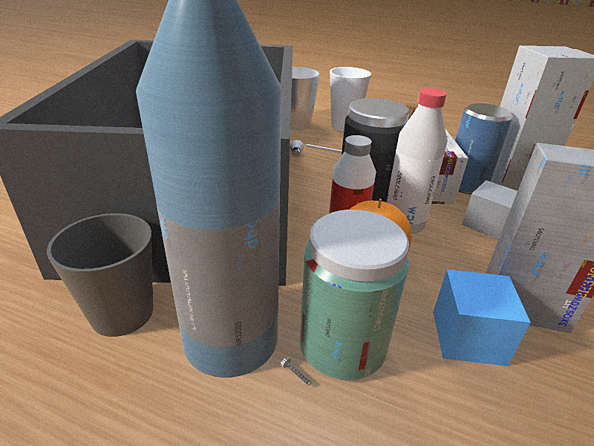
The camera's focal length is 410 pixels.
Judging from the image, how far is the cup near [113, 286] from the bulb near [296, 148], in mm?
Roughly 432 millimetres.
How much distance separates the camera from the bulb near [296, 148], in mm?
Its depth is about 701 millimetres.
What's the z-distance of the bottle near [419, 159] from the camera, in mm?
About 476 millimetres from the camera.
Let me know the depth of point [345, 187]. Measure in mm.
480 millimetres or so.
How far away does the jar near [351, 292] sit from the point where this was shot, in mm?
Its depth is about 289 millimetres.
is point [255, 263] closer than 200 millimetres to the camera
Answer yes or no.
no
